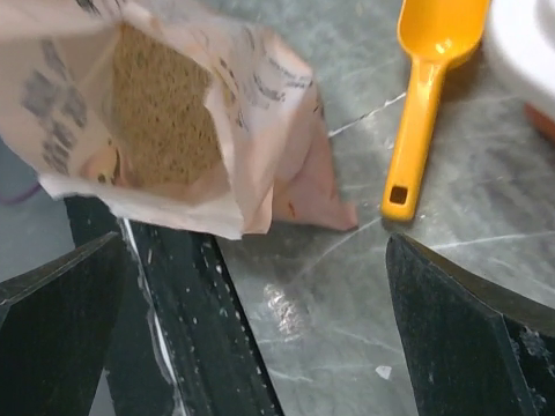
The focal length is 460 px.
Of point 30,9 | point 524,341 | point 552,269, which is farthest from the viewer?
point 552,269

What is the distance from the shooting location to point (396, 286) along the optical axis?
14.1cm

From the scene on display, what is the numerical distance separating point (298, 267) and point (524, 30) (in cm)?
20.5

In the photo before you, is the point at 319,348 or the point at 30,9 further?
the point at 319,348

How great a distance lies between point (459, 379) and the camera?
3.69 inches

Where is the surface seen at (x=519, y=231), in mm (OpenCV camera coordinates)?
(159, 16, 300)

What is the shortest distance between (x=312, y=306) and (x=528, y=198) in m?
0.164

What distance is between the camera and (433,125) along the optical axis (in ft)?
1.035

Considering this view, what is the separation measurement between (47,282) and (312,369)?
0.244 m

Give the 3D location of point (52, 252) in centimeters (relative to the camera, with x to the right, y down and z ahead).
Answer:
(-20.1, 4.0, 40.4)

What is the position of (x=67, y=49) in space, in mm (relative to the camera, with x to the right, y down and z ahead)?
(-86, -65, 181)

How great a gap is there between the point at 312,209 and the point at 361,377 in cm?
11.5

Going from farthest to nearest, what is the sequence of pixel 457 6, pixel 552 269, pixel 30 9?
pixel 457 6
pixel 552 269
pixel 30 9

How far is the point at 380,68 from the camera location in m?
0.367

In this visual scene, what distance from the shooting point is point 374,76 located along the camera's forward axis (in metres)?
0.366

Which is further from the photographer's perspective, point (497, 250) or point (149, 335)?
point (149, 335)

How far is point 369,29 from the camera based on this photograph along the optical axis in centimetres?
38.1

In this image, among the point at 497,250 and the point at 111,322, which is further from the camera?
the point at 497,250

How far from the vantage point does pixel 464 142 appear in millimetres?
329

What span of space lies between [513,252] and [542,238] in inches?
0.79

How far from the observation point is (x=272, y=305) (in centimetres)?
33.5

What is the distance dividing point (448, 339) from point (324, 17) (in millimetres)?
359

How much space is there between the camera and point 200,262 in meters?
0.361
